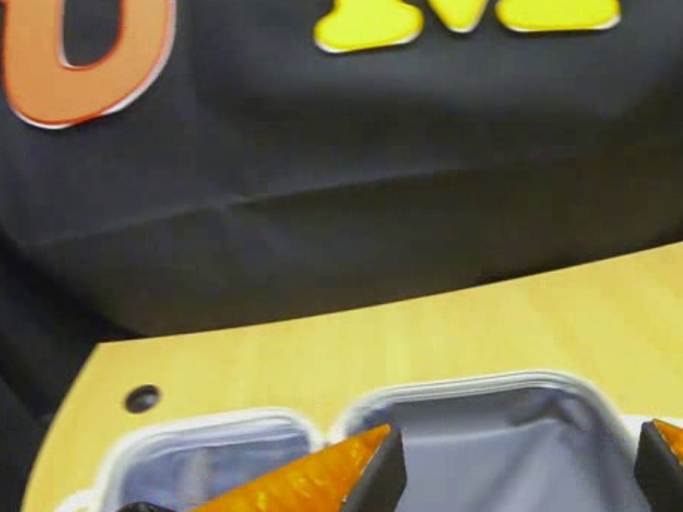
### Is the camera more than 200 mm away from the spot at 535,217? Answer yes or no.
Yes

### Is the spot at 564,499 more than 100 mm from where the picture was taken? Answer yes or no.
Yes

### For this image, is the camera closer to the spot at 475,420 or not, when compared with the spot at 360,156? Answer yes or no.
Yes

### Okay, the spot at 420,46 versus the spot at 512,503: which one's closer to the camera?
That's the spot at 512,503.

